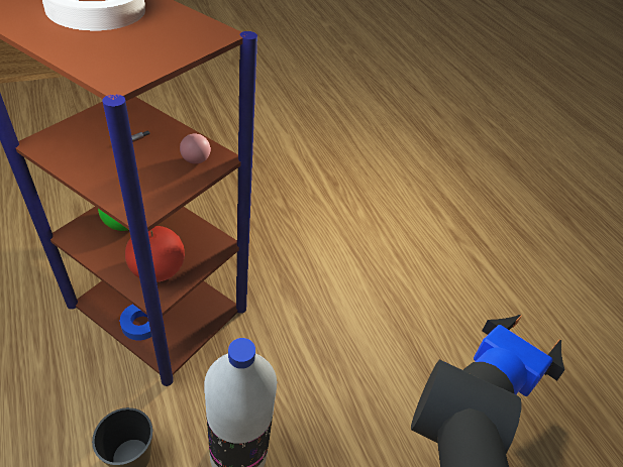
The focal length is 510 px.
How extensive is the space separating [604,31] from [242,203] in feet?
6.678

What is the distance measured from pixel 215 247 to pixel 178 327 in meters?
0.194

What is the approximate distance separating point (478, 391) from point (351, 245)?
0.534 meters

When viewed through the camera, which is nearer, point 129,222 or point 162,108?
point 129,222

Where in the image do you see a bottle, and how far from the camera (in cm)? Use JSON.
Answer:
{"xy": [239, 411], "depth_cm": 59.0}

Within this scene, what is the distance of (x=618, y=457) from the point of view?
0.857 m

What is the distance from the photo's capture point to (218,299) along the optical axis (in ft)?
3.198

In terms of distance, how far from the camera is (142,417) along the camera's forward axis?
73.5 centimetres

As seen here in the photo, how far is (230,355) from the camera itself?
56.0 cm

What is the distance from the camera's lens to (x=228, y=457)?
68.8 cm

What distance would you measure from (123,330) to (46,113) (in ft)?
2.393

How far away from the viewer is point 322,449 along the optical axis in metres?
0.810

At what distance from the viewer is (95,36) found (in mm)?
540

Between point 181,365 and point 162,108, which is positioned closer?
point 181,365

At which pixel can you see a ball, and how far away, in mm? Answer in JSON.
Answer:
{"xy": [195, 148], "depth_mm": 663}

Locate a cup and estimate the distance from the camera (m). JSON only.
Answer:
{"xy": [124, 441], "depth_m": 0.777}

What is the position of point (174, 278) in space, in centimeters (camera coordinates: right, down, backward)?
(-20.8, 6.9, -77.6)

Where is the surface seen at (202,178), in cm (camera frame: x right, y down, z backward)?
(-14.4, -7.3, -67.4)

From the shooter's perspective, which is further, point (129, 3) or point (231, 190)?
point (231, 190)

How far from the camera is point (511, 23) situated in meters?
2.053
